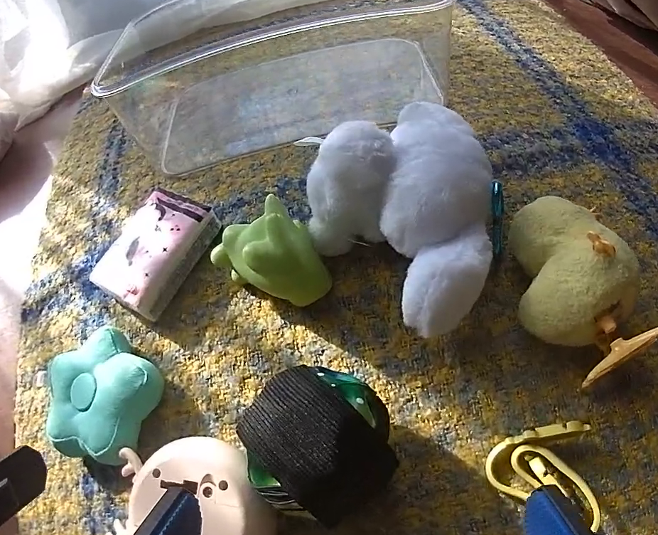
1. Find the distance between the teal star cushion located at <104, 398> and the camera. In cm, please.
19.2 centimetres
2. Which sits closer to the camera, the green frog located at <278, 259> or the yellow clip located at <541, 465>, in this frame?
The yellow clip
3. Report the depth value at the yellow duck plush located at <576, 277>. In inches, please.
6.5 inches
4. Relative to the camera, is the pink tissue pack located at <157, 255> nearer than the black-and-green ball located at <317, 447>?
No
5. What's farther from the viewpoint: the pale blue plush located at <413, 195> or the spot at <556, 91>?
The spot at <556, 91>
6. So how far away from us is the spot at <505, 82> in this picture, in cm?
29.1 centimetres
